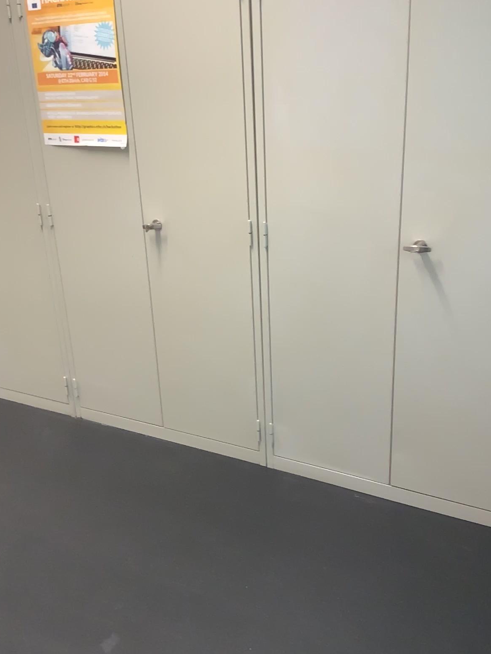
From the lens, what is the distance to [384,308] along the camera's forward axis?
222 cm

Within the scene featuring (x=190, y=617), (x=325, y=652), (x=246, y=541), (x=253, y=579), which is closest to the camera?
(x=325, y=652)

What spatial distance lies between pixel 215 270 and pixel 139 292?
15.2 inches

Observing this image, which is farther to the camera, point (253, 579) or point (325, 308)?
point (325, 308)

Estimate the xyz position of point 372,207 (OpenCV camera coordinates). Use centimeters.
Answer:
(40, -38, 212)

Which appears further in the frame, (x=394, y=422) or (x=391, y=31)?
(x=394, y=422)

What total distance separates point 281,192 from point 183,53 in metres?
0.57

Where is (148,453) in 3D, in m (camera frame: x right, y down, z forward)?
(-0.40, 0.53, 2.82)

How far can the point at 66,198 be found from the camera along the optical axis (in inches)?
107

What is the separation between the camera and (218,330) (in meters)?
2.58

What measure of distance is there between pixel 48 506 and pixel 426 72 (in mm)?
1950

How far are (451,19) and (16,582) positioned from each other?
2104mm

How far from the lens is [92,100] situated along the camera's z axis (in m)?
2.49

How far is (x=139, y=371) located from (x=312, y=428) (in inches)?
31.6

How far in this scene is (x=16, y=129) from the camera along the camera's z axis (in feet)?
8.89

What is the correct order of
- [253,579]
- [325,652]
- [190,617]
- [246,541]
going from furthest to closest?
[246,541], [253,579], [190,617], [325,652]

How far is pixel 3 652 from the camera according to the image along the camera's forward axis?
187 centimetres

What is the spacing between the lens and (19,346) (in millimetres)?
3173

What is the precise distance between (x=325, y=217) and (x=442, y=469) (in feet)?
3.13

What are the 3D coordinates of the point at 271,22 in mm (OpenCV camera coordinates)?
(81, -945, 2060)

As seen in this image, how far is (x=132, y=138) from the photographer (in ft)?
8.09

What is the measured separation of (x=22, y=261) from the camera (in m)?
2.97

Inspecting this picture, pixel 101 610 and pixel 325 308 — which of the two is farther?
pixel 325 308
